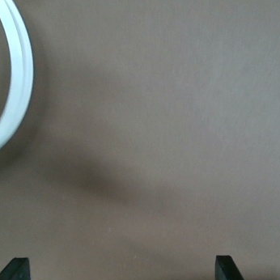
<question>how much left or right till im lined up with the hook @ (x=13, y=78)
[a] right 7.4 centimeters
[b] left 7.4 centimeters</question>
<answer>[b] left 7.4 centimeters</answer>
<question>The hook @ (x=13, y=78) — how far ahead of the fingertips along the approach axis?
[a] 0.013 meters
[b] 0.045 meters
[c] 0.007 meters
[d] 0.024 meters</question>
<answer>[b] 0.045 meters</answer>
